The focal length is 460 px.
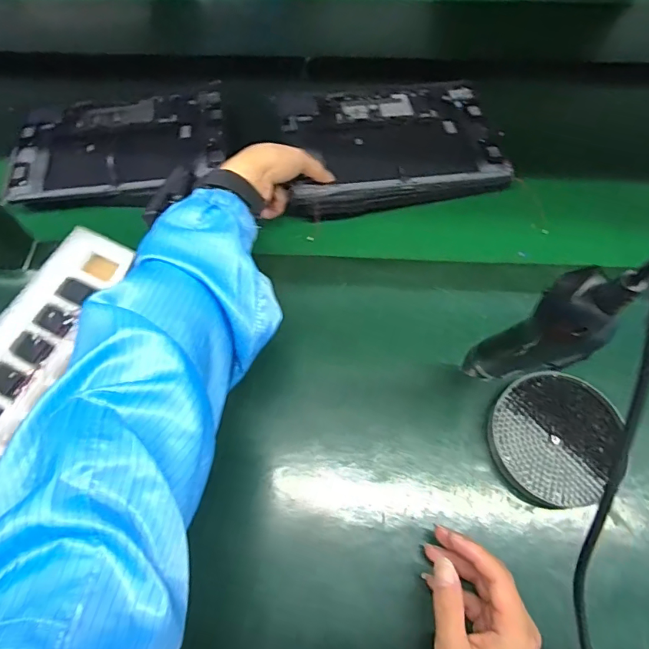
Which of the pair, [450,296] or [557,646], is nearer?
[557,646]

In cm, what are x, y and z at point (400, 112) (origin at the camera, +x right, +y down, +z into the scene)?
(9.4, -26.2, 57.2)

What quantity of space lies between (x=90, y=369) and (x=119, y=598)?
0.130 meters

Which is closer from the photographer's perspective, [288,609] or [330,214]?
[288,609]

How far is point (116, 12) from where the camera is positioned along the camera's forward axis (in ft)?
3.366

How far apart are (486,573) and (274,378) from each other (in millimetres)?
237

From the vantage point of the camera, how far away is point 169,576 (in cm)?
22.6

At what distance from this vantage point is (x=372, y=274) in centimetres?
49.5

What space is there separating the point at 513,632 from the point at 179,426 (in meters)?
0.251

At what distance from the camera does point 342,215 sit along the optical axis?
51.0 cm

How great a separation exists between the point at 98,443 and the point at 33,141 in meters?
0.526

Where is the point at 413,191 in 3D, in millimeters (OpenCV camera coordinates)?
(100, -150, 522)

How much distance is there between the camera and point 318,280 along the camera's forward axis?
0.481 m

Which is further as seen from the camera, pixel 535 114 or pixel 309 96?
pixel 535 114

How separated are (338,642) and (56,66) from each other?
2.883 ft

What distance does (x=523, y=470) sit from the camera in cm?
40.1

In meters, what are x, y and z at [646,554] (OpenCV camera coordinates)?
(0.260, 0.186, 0.375)

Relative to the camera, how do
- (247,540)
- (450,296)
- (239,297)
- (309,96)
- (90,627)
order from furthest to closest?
(309,96) → (450,296) → (247,540) → (239,297) → (90,627)

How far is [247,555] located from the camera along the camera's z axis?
38.4 centimetres

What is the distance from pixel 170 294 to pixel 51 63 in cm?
67.0

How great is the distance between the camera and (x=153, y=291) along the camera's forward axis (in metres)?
0.305

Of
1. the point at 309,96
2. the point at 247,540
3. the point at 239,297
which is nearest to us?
the point at 239,297

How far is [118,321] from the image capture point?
28.0 centimetres
